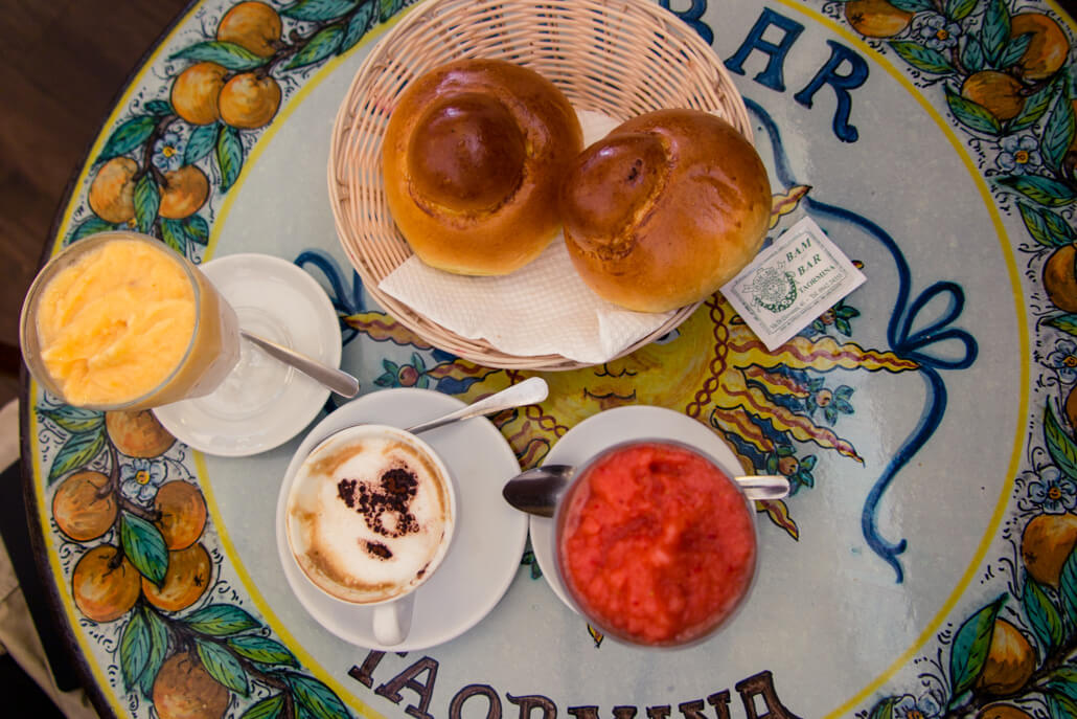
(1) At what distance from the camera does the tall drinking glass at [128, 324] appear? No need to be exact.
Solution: That's 45 cm.
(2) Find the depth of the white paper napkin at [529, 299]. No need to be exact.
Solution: 50 cm.
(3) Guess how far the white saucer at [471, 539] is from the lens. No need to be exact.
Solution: The camera is 49 cm from the white saucer at [471, 539].
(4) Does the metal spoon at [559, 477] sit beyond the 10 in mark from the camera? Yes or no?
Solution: Yes.
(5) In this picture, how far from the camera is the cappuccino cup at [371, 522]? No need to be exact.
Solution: Around 47 cm.
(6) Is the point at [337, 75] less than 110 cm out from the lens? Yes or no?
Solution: Yes.
